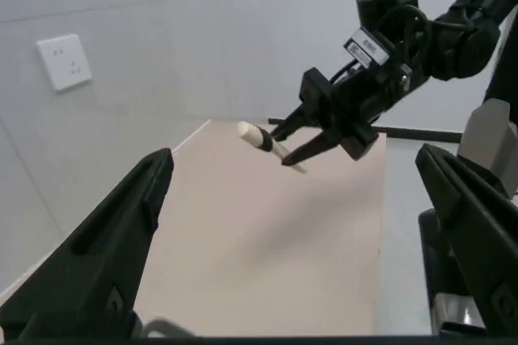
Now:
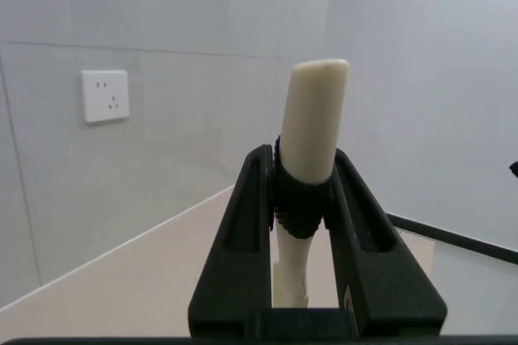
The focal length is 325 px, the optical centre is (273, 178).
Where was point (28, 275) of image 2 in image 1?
[50, 234]
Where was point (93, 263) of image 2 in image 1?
hidden
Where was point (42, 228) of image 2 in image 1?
[48, 193]
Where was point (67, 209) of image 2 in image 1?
[64, 174]
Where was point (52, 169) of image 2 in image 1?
[39, 140]
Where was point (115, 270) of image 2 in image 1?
hidden
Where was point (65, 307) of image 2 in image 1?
hidden
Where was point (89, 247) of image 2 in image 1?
[93, 203]
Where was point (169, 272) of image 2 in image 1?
[169, 208]
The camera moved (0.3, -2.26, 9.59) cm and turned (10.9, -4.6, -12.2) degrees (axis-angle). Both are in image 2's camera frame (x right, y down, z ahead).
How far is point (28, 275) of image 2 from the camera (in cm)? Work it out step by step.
Match in image 1: (50, 234)
Lens distortion: small
With the camera's turn undone = (50, 234) rotated by (-10.9, 4.6, 12.2) degrees = (66, 249)
Parallax in x = 66 − 28 = 38 px
Pixels from centre = 66 − 273 = -207 px
Depth = (focal length × move right − pixels from centre × move ahead) / parallax = (325 × 0.3 − (-207) × 9.59) / 38 = (97.5 − (-1985.13)) / 38 = 2082.63 / 38 = 54.8 cm
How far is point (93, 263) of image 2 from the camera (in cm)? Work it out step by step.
Match in image 1: hidden, so can't triangulate
Depth by eye ≈ 64.4 cm
